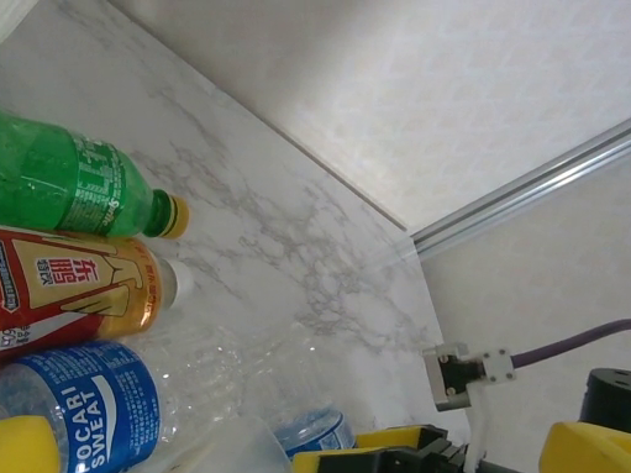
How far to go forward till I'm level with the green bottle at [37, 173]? Around 15.7 cm to go.
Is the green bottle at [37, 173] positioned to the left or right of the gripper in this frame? Easy: left.
